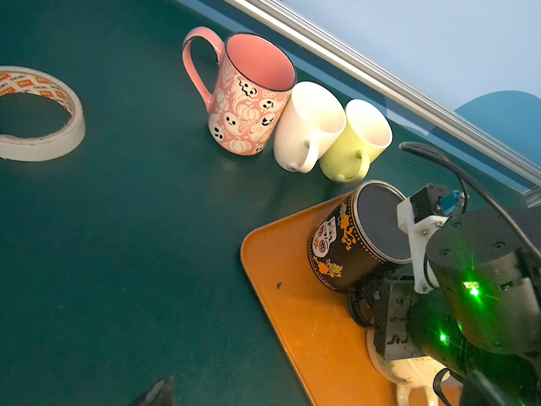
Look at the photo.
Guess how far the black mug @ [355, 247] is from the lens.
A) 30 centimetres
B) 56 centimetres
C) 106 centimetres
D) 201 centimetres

A)

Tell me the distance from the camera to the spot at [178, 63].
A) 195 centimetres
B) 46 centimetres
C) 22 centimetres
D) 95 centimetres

B)

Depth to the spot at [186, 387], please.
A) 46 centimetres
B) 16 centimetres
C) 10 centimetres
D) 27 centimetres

D)

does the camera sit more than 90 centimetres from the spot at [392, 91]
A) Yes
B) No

B)

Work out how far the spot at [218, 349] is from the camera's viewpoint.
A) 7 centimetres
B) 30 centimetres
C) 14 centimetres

B)

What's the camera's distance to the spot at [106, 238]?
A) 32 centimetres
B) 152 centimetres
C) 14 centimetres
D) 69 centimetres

A)

